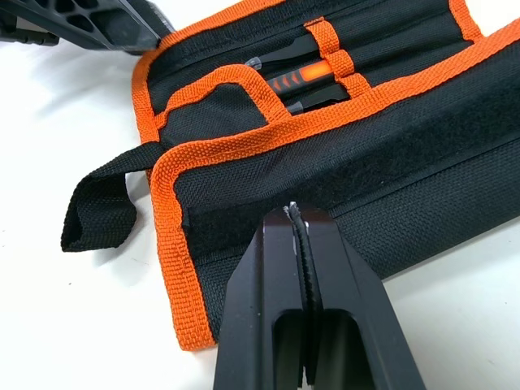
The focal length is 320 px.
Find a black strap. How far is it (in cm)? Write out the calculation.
Position in the image: (97, 208)
Opposite edges: (79, 183), (133, 206)
Span in pixels = sqrt((133 - 79)**2 + (206 - 183)**2) = 59 px
Actual span ~ 2.2 cm
Depth = focal length * actual span / span in pixels = 320 * 2.2 / 59 = 11.9 cm
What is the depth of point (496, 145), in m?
0.111
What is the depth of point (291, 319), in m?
0.057
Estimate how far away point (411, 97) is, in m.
0.121
